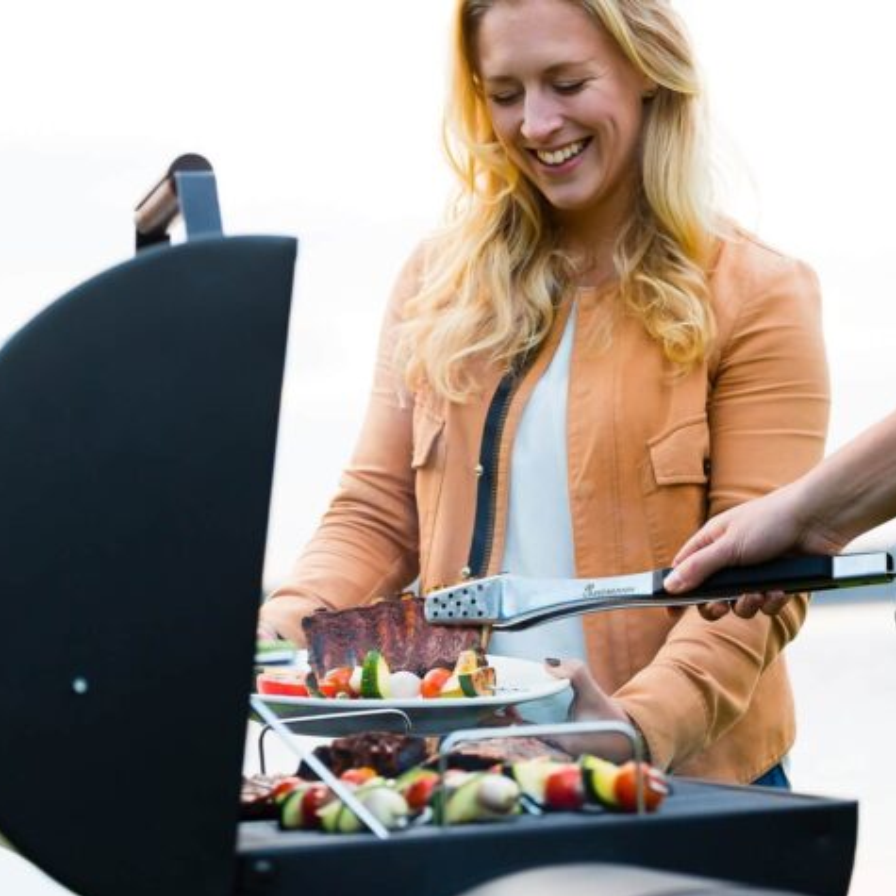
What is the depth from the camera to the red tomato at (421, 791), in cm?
146.5
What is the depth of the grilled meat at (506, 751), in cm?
166.1
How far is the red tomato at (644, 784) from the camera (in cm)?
143.4
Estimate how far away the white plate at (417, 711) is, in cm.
174.7
